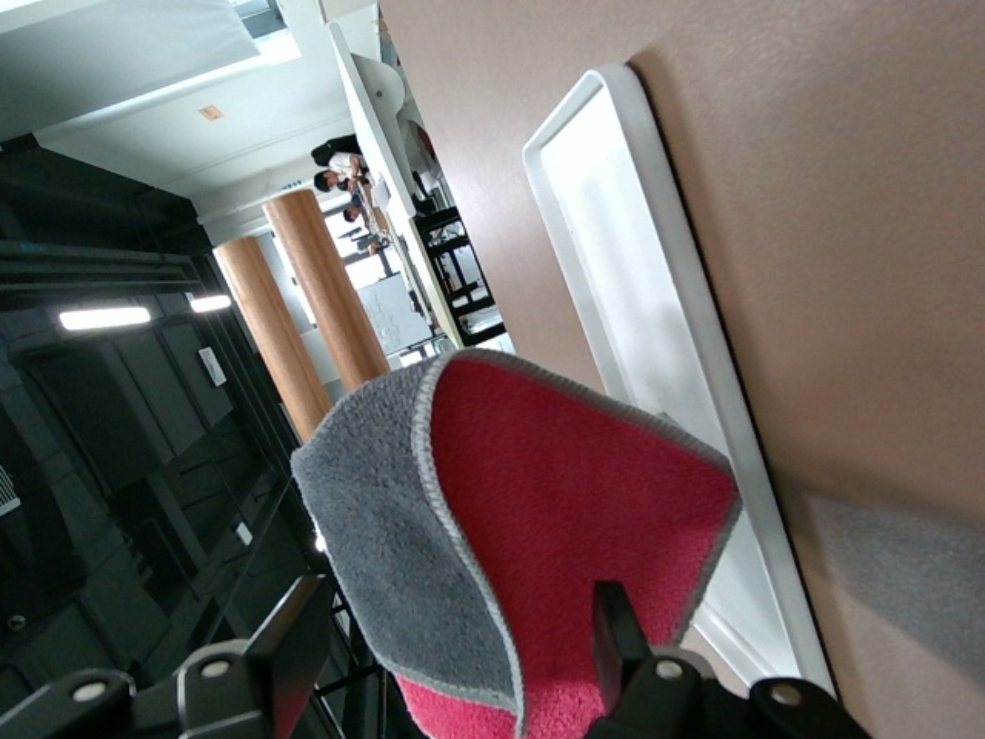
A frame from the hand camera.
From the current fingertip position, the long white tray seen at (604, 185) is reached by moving 45 millimeters to the right, 122 millimeters up and 42 millimeters forward.
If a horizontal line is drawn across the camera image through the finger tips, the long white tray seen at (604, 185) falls above it.
